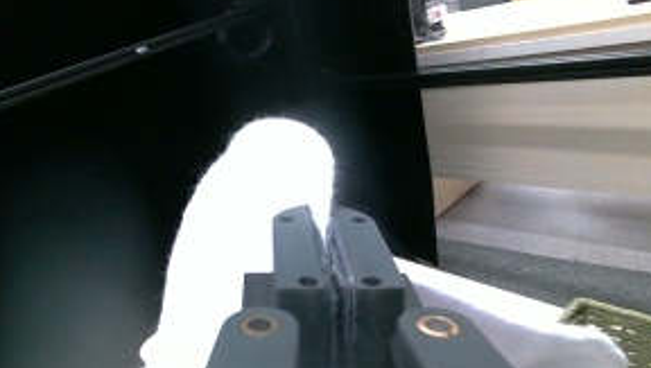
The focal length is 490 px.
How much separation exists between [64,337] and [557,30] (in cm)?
157.9

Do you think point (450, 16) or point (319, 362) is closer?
point (319, 362)

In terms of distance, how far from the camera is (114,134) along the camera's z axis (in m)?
1.318

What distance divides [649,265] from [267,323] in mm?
1754

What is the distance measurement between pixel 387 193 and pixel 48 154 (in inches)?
39.89

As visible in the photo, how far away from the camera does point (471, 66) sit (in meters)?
1.273

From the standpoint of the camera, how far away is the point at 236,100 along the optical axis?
5.189ft

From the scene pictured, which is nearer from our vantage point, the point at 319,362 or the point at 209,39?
the point at 319,362

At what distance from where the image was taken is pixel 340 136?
1667 mm

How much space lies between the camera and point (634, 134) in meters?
1.400

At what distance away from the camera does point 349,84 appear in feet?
5.005

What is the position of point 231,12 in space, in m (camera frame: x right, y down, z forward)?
(-0.290, -0.524, 1.512)

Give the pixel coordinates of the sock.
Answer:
(249,226)

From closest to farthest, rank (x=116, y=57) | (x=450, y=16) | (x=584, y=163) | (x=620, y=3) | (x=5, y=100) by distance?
(x=5, y=100) < (x=116, y=57) < (x=620, y=3) < (x=584, y=163) < (x=450, y=16)

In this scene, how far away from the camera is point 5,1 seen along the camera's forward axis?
1116mm

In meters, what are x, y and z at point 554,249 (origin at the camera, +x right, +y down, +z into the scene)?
(0.765, 0.224, 1.721)

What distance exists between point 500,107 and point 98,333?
55.71 inches

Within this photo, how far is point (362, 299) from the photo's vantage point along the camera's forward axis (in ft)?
0.256
